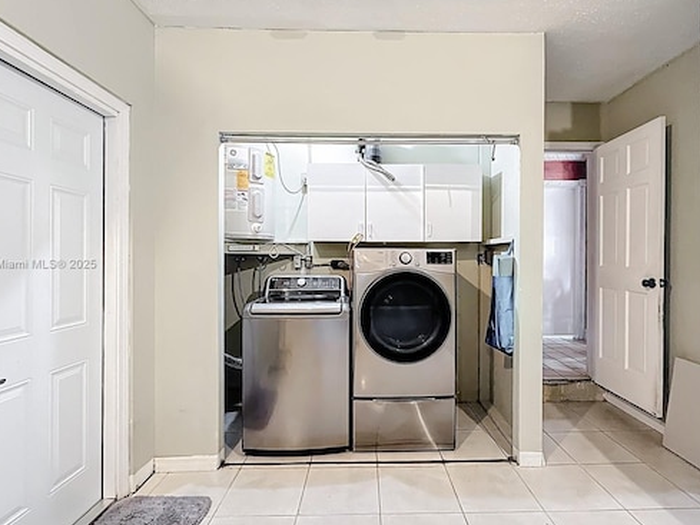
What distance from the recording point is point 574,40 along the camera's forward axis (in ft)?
9.33

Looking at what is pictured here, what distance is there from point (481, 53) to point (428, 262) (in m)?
1.25

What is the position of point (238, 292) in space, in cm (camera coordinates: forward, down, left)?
(384, 24, 87)

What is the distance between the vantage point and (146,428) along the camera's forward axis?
2695 millimetres

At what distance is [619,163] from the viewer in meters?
3.55

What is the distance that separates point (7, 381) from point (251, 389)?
1354 millimetres

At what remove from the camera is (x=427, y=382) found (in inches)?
117

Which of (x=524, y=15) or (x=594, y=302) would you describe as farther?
(x=594, y=302)

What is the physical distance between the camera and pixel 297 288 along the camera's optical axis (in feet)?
11.0

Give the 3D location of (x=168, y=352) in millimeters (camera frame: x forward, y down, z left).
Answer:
(2790, 512, 1027)

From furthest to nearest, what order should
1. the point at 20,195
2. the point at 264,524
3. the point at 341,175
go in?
1. the point at 341,175
2. the point at 264,524
3. the point at 20,195

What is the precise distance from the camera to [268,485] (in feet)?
8.49

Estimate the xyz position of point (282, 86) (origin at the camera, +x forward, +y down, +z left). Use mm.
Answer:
(2774, -1002, 378)

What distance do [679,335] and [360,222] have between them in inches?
89.5

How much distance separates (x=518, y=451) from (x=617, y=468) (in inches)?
21.8

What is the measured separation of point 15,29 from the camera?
1.69 metres

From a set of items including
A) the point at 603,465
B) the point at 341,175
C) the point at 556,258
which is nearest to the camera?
the point at 603,465

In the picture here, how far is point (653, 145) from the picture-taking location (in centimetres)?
313

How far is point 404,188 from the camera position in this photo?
3.52 m

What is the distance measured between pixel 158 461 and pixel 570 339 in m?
5.33

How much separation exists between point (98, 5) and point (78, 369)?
1.62 meters

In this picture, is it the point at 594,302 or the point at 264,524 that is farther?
the point at 594,302
